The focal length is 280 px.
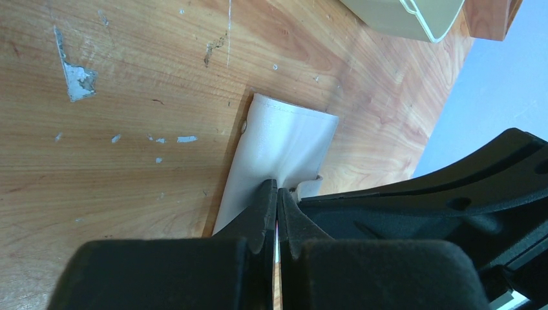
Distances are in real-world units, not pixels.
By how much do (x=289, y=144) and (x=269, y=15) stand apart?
63mm

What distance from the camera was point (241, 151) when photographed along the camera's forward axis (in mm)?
131

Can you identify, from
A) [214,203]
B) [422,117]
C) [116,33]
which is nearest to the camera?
[116,33]

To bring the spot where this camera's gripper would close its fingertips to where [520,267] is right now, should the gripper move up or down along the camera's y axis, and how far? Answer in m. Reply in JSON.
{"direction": "down", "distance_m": 0.026}

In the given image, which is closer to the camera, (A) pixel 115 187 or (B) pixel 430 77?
(A) pixel 115 187

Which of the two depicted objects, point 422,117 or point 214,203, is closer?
point 214,203

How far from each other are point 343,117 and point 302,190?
0.075 m

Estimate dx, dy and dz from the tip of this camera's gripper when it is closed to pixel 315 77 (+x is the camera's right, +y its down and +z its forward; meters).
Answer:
(0.022, -0.065, 0.012)

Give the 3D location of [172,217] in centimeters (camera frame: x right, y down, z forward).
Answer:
(-4.6, 2.6, 11.9)

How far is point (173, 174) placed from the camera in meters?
0.111

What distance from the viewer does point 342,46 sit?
0.171m

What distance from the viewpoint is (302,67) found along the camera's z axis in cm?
14.9

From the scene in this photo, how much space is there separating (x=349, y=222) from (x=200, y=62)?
0.102m

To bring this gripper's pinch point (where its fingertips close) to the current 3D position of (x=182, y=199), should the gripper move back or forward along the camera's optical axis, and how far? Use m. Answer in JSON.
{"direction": "back", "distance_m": 0.030}

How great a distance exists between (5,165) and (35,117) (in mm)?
14

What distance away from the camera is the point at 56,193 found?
8.1 cm

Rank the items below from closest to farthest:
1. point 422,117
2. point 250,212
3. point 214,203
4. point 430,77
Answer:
point 250,212
point 214,203
point 430,77
point 422,117

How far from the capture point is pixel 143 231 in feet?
0.361

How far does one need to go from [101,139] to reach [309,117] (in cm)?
10.0

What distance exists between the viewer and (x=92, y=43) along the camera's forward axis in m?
0.074

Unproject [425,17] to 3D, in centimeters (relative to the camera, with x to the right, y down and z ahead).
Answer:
(9.6, -9.2, 18.1)

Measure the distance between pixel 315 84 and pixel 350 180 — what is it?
0.147m

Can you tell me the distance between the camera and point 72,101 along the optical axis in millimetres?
75

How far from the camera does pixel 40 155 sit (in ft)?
0.243

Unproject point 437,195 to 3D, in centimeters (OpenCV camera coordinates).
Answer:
(7.3, 1.7, 12.7)

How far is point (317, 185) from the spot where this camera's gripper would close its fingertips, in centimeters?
4.7

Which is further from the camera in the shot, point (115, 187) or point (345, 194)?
point (345, 194)
